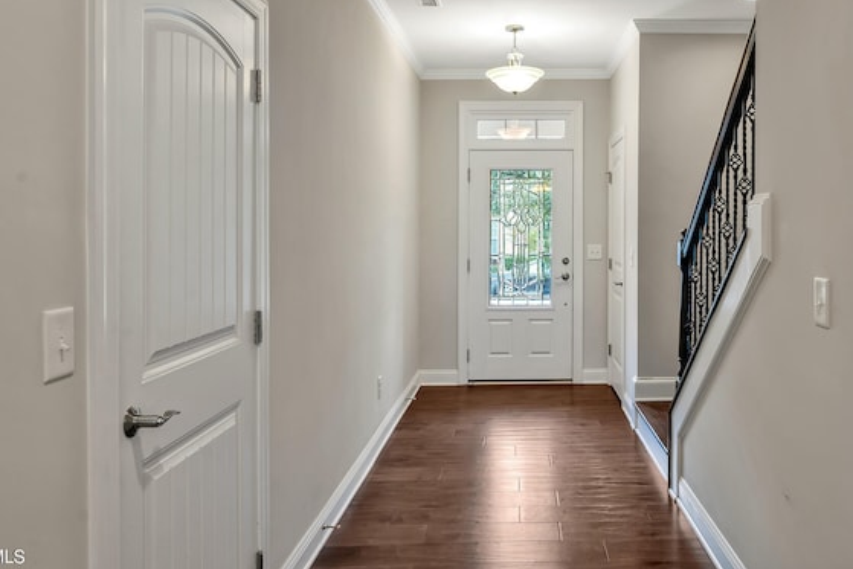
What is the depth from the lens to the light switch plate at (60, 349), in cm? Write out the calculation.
Opposite edges: (58, 307), (58, 380)
True size across the view ≈ 12.1 cm
Size in the image = 380 - 307 = 73 px
Focal length ≈ 640 px
Depth = focal length × true size / size in the image = 640 × 12.1 / 73 = 106.1 cm
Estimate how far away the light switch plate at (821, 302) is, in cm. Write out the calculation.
Opposite edges: (821, 277), (821, 327)
True size across the view ≈ 12.8 cm
Size in the image = 327 - 277 = 50 px
Depth = focal length × true size / size in the image = 640 × 12.8 / 50 = 163.8 cm
